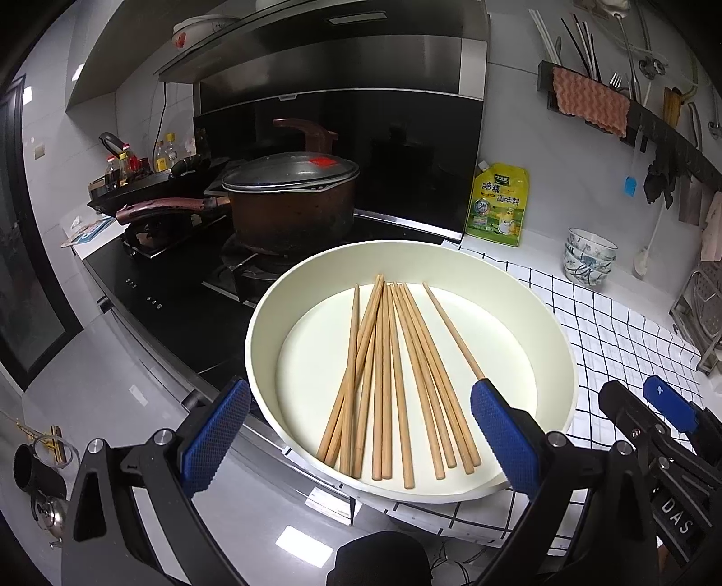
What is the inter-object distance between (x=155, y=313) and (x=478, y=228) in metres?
0.633

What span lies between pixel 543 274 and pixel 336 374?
0.410 metres

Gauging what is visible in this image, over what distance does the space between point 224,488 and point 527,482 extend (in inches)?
42.69

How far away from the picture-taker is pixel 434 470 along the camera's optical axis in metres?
0.173

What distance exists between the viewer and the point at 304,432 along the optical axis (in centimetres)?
19.6

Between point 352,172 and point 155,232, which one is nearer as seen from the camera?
point 352,172

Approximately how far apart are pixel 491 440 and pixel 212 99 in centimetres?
99.2

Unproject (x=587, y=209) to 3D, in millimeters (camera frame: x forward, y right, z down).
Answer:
(430, 499, -205)

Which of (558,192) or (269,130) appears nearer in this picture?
(558,192)

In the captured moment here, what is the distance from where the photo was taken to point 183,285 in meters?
0.392

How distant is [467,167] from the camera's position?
459 millimetres

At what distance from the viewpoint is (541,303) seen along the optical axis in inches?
9.75

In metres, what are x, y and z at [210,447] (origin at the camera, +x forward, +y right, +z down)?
(0.070, -0.048, 0.046)

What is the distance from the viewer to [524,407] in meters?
0.214

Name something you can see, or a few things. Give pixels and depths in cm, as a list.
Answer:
- round cream basin [554,334]: 22.3 cm

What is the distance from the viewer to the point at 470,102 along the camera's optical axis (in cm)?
37.9

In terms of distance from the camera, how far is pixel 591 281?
39.5 centimetres

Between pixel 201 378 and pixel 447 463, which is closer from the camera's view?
pixel 447 463
